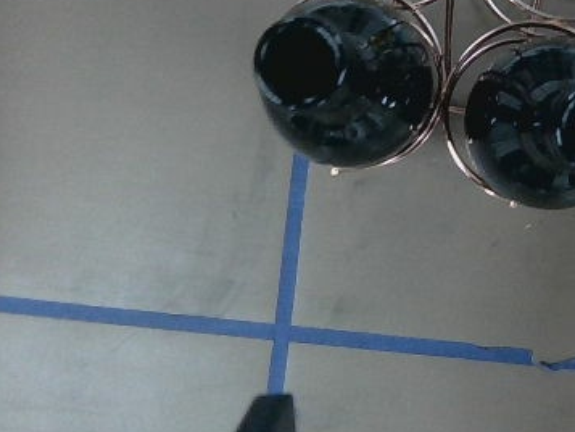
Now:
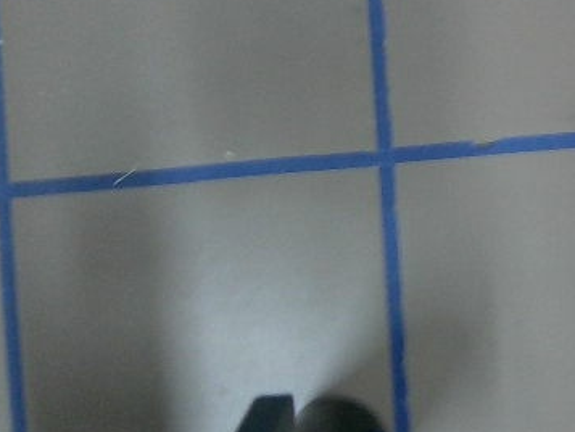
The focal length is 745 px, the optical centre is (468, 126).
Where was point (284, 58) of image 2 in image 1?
out of view
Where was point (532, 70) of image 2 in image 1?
[45, 233]
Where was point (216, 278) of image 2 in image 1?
out of view
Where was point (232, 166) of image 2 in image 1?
out of view
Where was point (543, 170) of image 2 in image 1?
[36, 335]
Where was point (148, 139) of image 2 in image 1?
out of view
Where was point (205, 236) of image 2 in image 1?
out of view
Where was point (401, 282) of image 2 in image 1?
out of view
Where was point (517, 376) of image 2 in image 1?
out of view
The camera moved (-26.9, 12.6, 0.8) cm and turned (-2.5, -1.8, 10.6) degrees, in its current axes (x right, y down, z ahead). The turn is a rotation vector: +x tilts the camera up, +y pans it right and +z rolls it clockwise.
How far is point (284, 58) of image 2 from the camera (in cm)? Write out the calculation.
Match in image 1: out of view, so can't triangulate
Depth by eye ≈ 46.0 cm
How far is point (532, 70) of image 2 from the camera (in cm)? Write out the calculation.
Match in image 1: (45, 233)
Lens distortion: small
Without the rotation = (45, 233) rotated by (2.5, 1.8, -10.6) degrees = (101, 271)
Disparity in x = 101 − 532 = -431 px
Pixels from centre = 101 − 468 = -367 px
Depth = (focal length × move right − pixels from centre × move ahead) / disparity = (745 × (-26.9) − (-367) × 0.8) / (-431) = (-20040.5 − (-293.6)) / (-431) = -19746.9 / (-431) = 45.8 cm
